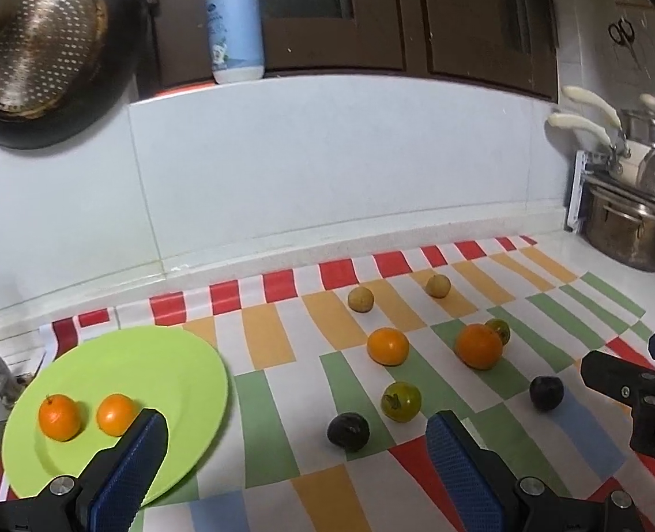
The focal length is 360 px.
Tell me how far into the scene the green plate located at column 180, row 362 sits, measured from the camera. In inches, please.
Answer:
around 11 in
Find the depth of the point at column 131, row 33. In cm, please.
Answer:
around 25 cm
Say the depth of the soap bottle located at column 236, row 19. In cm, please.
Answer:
around 31 cm
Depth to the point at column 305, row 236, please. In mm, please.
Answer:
around 436 mm
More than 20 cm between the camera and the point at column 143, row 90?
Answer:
yes
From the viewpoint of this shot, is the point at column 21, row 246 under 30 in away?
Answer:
yes
